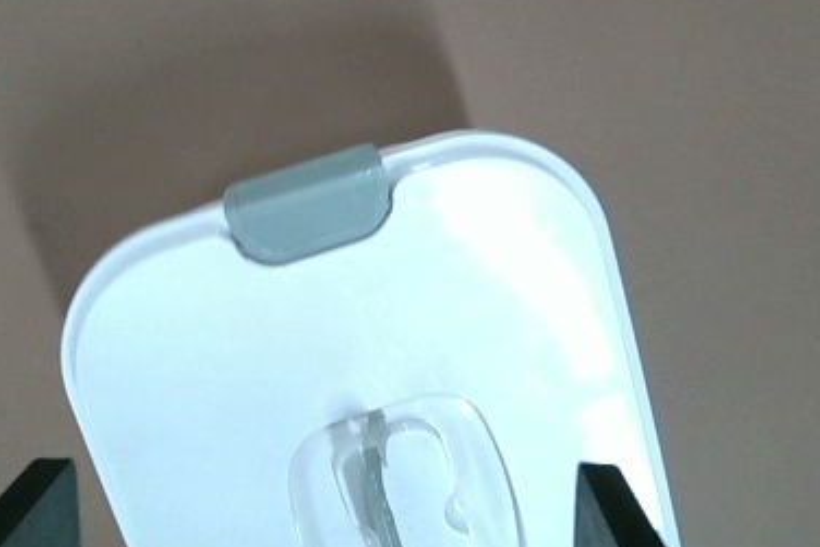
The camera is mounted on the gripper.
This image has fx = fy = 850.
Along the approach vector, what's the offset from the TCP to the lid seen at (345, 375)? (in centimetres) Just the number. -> 19.0
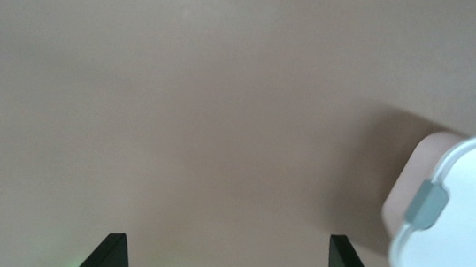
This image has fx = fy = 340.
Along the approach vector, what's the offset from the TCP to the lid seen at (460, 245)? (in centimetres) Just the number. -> 28.3
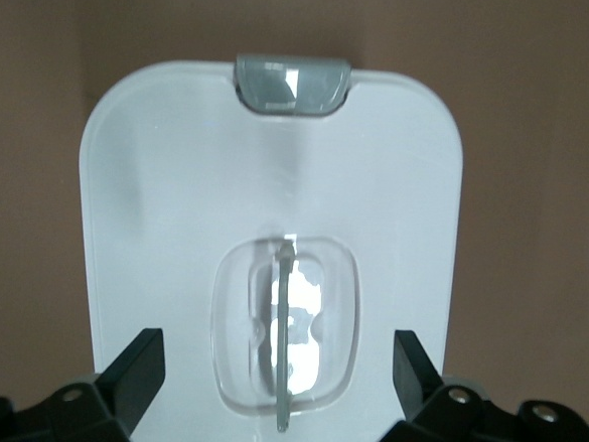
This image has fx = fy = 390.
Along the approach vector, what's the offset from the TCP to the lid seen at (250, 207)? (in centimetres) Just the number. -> 7.4
